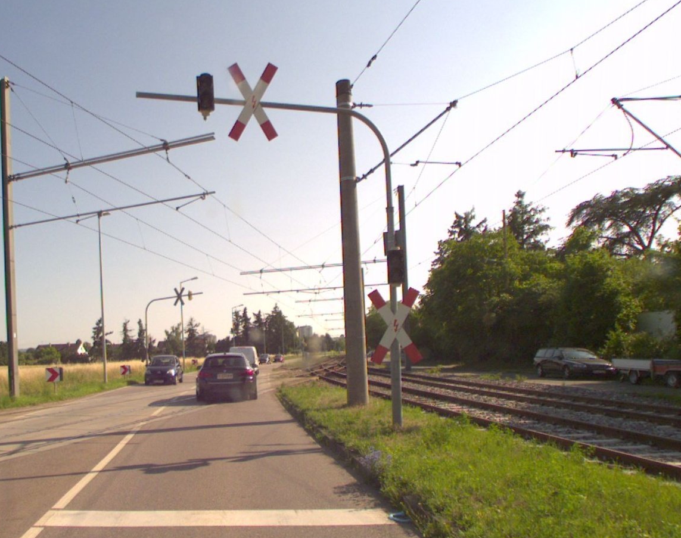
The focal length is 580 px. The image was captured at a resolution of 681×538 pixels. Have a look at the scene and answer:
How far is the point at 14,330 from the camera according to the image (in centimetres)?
1678

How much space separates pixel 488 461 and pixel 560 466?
0.66 m

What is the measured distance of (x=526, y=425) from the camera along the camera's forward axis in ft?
38.5

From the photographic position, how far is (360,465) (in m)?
6.93

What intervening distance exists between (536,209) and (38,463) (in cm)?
8269

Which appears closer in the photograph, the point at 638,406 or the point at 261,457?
the point at 261,457

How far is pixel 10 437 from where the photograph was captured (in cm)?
907

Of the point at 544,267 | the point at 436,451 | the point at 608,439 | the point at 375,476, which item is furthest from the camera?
the point at 544,267

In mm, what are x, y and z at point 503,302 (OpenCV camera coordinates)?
(10458, 2478, 43388)

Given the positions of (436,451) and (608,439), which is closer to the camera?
(436,451)

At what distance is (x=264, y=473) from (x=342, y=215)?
25.9ft

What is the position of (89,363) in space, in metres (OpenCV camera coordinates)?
(-14.30, 5.14, 30.50)

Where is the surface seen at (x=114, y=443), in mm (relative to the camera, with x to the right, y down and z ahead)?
(-3620, 2744, 8554)

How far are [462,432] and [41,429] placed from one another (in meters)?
7.57

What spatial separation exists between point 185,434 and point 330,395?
20.6 ft

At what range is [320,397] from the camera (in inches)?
594

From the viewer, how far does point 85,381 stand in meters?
25.3

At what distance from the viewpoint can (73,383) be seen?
24251 mm

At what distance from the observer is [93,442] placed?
833 cm

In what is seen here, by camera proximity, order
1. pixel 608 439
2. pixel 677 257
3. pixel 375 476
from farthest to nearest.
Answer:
1. pixel 677 257
2. pixel 608 439
3. pixel 375 476

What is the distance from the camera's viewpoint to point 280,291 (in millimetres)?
41396

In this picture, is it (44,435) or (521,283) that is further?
(521,283)

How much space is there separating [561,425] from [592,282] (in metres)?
23.7
